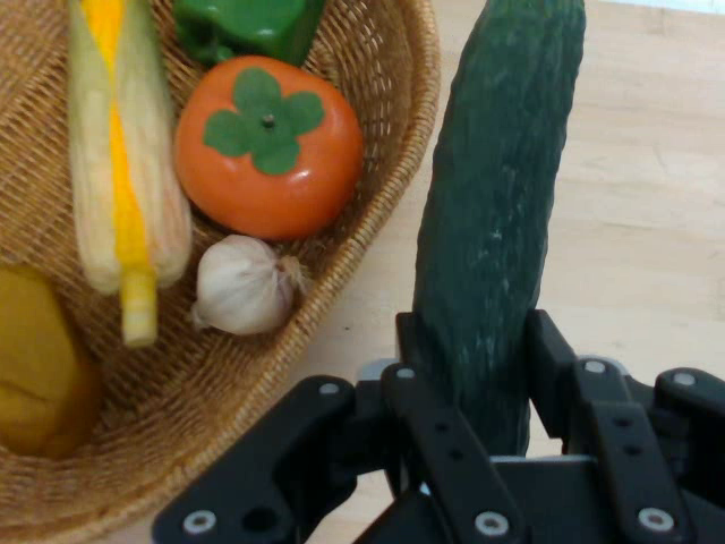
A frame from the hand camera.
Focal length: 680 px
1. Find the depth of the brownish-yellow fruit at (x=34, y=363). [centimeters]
30.9 centimeters
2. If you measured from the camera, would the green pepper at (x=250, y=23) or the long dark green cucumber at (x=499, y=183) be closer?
the long dark green cucumber
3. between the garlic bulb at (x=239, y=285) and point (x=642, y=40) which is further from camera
point (x=642, y=40)
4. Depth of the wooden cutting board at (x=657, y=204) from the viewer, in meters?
0.387 meters
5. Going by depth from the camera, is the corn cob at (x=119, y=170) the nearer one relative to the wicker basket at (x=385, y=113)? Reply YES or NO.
YES
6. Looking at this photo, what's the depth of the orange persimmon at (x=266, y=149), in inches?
12.1 inches
